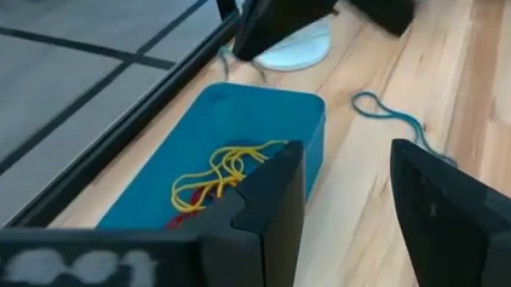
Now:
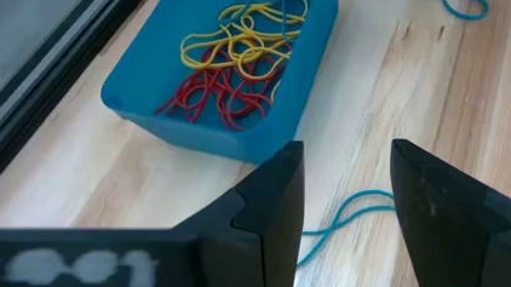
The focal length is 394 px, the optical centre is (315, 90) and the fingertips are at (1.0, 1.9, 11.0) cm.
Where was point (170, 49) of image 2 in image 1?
[162, 186]
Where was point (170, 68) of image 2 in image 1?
[161, 203]
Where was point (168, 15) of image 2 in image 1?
[165, 155]
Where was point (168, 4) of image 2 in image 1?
[166, 147]
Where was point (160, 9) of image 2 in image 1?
[159, 152]
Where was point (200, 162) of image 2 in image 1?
out of view
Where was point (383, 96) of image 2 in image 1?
[361, 249]
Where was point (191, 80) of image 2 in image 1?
[177, 219]
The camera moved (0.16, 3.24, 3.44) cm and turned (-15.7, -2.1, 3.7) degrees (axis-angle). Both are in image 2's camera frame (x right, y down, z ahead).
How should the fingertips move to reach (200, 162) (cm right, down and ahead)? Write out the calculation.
Same point in image 1: out of view, so can't triangulate
Depth ~ 29.6 cm
Right of the camera = (x - centre x) * depth / focal length = (200 - 315) * 29.6 / 394 = -8.6 cm
Down from the camera = (y - centre y) * depth / focal length = (162 - 90) * 29.6 / 394 = 5.4 cm
Offset = (right, down, depth) - fingertips = (-8.6, 5.4, 29.6) - (1.0, 1.9, 11.0) = (-9.6, 3.5, 18.6) cm
Would the fingertips close on that exact spot? no
